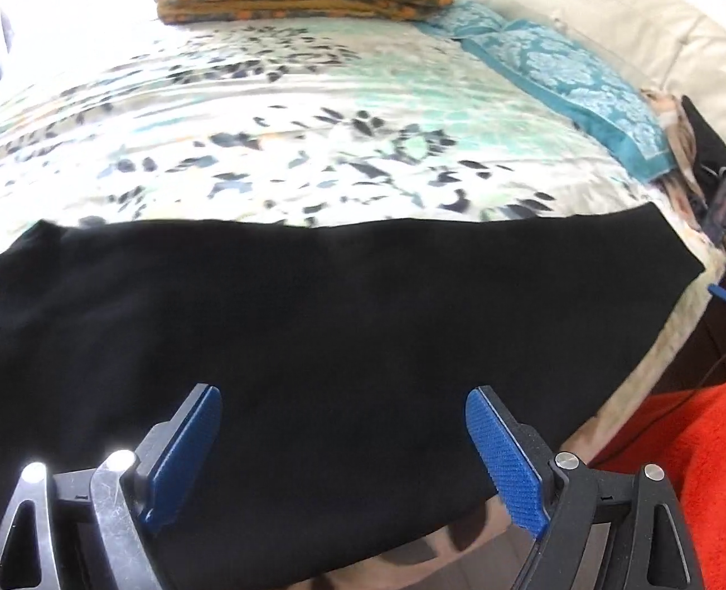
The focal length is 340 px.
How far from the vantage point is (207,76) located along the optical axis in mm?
417

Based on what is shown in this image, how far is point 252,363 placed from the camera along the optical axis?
6.72 inches

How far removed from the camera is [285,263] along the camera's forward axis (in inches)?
8.27

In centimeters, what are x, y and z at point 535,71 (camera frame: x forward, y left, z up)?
(66.6, -45.3, 57.1)

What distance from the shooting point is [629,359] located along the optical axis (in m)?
0.228

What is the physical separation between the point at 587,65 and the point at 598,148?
366 millimetres

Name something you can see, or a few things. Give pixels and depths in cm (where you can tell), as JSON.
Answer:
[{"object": "cream pillow", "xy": [652, 26]}, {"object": "teal patterned pillow", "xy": [569, 82], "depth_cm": 59.4}, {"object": "floral cover", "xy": [262, 121], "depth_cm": 34.3}]

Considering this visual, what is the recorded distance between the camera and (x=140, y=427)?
13.6 centimetres

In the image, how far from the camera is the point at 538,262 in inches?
10.40

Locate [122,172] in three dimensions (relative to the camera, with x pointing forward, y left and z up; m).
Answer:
(0.257, 0.230, 0.120)

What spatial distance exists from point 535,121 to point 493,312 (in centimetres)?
49.8

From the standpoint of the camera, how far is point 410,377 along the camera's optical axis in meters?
0.184

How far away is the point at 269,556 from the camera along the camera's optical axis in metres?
0.117

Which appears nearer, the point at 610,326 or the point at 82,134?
the point at 610,326

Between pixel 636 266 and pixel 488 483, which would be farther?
pixel 636 266

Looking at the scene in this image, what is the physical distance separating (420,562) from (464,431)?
0.078 metres

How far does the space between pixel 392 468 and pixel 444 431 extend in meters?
0.035

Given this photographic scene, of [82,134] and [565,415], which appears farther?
[82,134]
